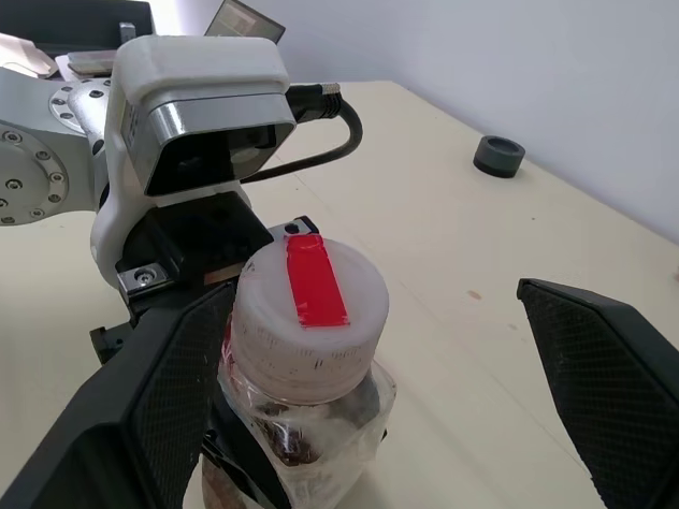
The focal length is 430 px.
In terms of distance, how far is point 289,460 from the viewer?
12.1cm

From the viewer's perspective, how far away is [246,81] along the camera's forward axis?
0.366 ft

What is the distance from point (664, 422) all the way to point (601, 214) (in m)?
0.586

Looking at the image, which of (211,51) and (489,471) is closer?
(211,51)

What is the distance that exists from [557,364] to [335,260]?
2.37 inches

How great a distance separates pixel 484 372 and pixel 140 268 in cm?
25.7

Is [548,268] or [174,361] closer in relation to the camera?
[174,361]

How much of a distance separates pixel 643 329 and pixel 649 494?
0.025 m

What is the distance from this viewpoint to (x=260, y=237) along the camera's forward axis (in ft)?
0.497

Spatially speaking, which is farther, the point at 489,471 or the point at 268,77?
the point at 489,471

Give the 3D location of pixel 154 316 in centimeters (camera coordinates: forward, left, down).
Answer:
(7.6, 3.4, 1.1)

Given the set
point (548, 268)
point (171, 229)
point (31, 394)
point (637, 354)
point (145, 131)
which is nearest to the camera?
point (637, 354)

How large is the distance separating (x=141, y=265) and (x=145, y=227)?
14 mm

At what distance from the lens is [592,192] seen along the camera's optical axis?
1.963ft

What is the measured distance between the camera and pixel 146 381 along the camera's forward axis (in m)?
0.061

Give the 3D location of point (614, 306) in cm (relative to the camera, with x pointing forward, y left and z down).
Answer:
(7.7, -5.0, 1.0)

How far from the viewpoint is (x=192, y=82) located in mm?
103

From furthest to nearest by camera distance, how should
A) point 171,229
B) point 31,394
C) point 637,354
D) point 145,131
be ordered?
point 31,394 → point 171,229 → point 145,131 → point 637,354

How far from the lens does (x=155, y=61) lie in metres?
0.100

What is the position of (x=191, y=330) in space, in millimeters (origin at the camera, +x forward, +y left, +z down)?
(76, 27, 14)

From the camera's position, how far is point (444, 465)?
0.252m

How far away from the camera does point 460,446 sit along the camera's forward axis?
0.264 metres

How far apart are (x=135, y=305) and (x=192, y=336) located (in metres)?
0.068
